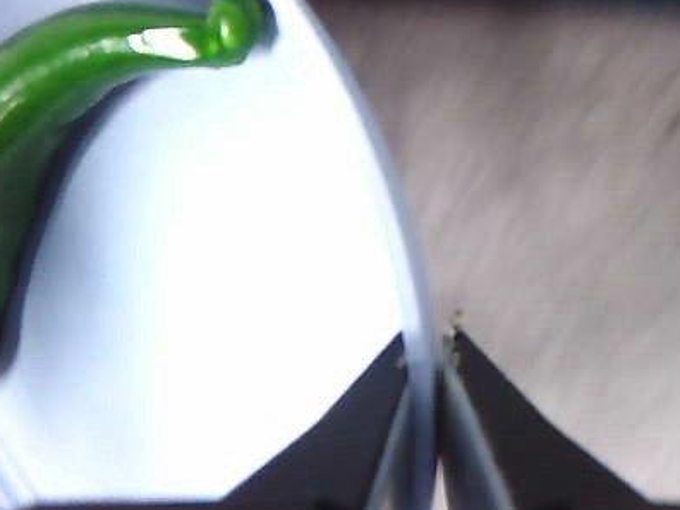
**Question:** At what distance from the camera does the point at 4,318 appear (cm)?
**Answer:** The point at 4,318 sits 21.6 centimetres from the camera.

**Question:** What is the true 3D distance from the point at 318,54 to the point at 385,47 (cm)?
**Answer:** Measured in 3D, the distance from the point at 318,54 to the point at 385,47 is 14.3 centimetres.

**Question:** Does the camera see the point at 466,320 from a shorter distance than the point at 318,54?
**Answer:** No

**Question:** please estimate depth for the point at 86,251
[cm]
**Answer:** Judging by eye, the point at 86,251 is 19.7 centimetres from the camera.

